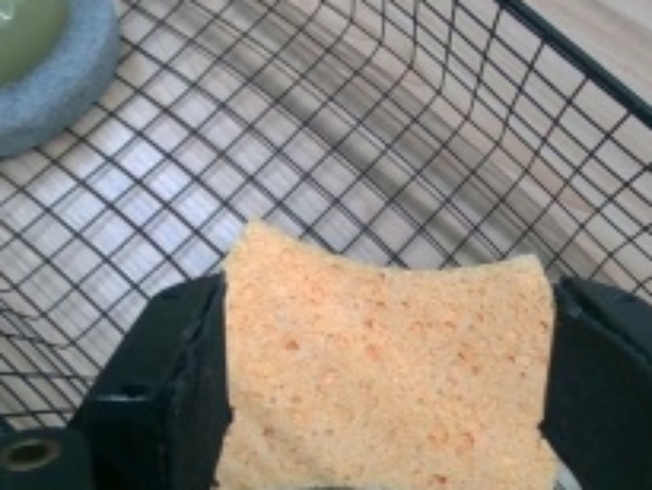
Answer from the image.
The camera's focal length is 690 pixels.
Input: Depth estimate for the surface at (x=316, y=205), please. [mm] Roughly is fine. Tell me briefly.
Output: Along the camera's viewing axis, the surface at (x=316, y=205) is 227mm out.
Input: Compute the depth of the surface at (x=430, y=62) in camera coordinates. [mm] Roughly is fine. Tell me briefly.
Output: The distance between the lens and the surface at (x=430, y=62) is 247mm.
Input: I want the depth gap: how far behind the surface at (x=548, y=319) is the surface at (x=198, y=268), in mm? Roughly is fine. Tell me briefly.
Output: Subtracting the depth of the surface at (x=548, y=319) from that of the surface at (x=198, y=268) gives 32mm.
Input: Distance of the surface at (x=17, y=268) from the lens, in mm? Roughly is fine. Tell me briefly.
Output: The range from the camera to the surface at (x=17, y=268) is 219mm.
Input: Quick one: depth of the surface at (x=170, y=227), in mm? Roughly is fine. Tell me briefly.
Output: From where the picture was taken, the surface at (x=170, y=227) is about 224mm away.
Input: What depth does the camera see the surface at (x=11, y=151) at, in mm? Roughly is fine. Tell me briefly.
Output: The surface at (x=11, y=151) lies at roughly 225mm from the camera.
